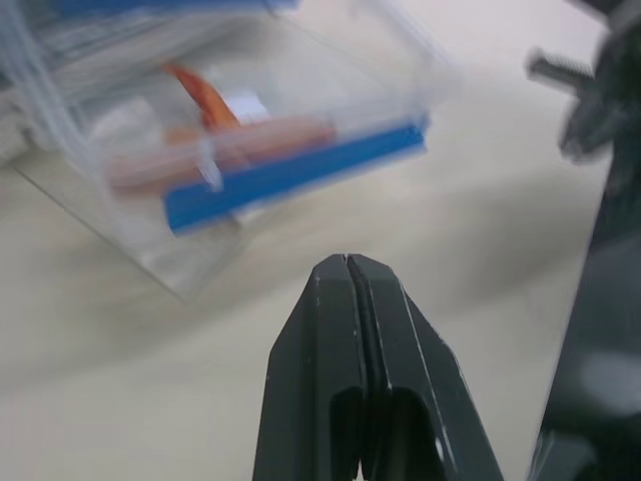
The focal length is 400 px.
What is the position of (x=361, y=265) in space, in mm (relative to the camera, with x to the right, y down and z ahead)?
(8, 5, 81)

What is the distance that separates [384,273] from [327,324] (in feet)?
0.062

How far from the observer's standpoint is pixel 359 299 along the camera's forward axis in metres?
0.072

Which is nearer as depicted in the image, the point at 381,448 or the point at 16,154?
the point at 381,448

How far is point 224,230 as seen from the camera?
0.226 meters

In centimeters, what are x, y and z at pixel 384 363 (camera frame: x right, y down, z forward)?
(1.0, 1.9, 6.0)

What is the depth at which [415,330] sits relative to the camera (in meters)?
0.066

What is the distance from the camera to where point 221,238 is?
0.222m

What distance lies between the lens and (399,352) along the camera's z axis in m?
0.062

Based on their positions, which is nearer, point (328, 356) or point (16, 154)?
point (328, 356)

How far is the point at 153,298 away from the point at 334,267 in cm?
14.7

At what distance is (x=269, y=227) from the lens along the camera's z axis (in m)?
0.233

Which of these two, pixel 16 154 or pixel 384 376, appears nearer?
pixel 384 376

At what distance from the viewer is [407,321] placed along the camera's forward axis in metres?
0.067

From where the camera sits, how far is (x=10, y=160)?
0.692ft

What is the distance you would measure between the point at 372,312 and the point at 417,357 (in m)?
0.011

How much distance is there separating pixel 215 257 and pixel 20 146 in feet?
0.397

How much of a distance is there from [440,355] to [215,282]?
0.164 m

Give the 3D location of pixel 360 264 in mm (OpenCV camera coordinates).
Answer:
(8, 5, 81)

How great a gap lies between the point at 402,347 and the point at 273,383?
2.1cm

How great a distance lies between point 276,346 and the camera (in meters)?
0.067
